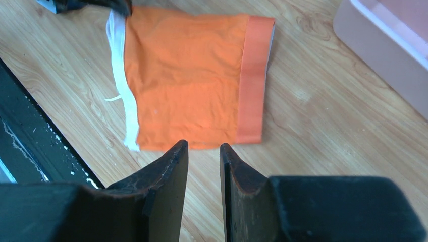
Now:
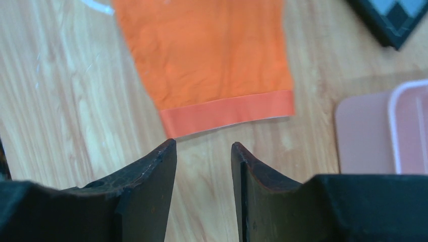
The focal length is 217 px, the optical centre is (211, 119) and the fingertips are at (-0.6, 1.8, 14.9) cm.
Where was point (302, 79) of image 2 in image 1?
[280, 30]
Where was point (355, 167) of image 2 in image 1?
[393, 80]
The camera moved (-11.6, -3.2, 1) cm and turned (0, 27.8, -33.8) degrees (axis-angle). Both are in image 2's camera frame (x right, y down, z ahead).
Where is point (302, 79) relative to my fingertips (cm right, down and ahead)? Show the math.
In image 1: (280, 30)
Lens distortion: small
Corrected for the turn = (280, 30) rotated by (0, -27.8, 33.8) degrees = (213, 57)
Disparity in x = 213 - 302 = -89 px
Pixels from centre = 213 - 211 = 2 px
Depth = (focal length * move right - pixels from centre * move ahead) / disparity = (217 * (-11.6) - 2 * 1) / (-89) = (-2517.2 - 2) / (-89) = -2519.2 / (-89) = 28.3 cm
Right of the camera = (x - centre x) * depth / focal length = (302 - 211) * 28.3 / 217 = 11.9 cm
Down from the camera = (y - centre y) * depth / focal length = (79 - 119) * 28.3 / 217 = -5.2 cm
From the fingertips = (right, down, depth) - fingertips = (11.9, -5.2, 28.3) - (-0.6, 1.8, 14.9) = (12.5, -7.0, 13.4) cm
Would the fingertips close on that exact spot? no
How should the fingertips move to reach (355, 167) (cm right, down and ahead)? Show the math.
In image 1: (393, 80)
Lens distortion: small
Corrected for the turn = (393, 80) rotated by (0, -27.8, 33.8) degrees = (255, 146)
Disparity in x = 255 - 355 = -100 px
Pixels from centre = 255 - 211 = 44 px
Depth = (focal length * move right - pixels from centre * move ahead) / disparity = (217 * (-11.6) - 44 * 1) / (-100) = (-2517.2 - 44) / (-100) = -2561.2 / (-100) = 25.6 cm
Right of the camera = (x - centre x) * depth / focal length = (355 - 211) * 25.6 / 217 = 17.0 cm
Down from the camera = (y - centre y) * depth / focal length = (167 - 119) * 25.6 / 217 = 5.7 cm
From the fingertips = (right, down, depth) - fingertips = (17.0, 5.7, 25.6) - (-0.6, 1.8, 14.9) = (17.6, 3.9, 10.7) cm
Would the fingertips close on that exact spot? no
